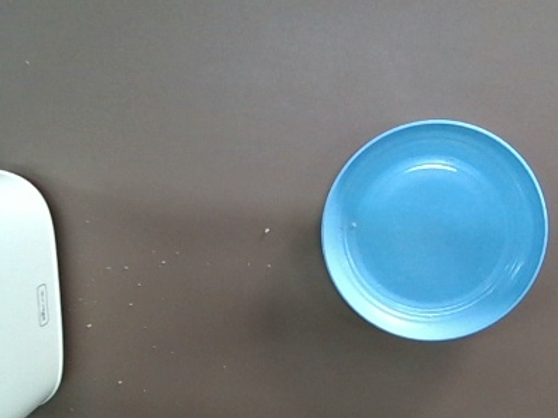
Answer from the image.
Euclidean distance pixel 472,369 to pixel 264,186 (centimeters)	27
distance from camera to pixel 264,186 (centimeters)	50
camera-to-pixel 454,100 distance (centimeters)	47
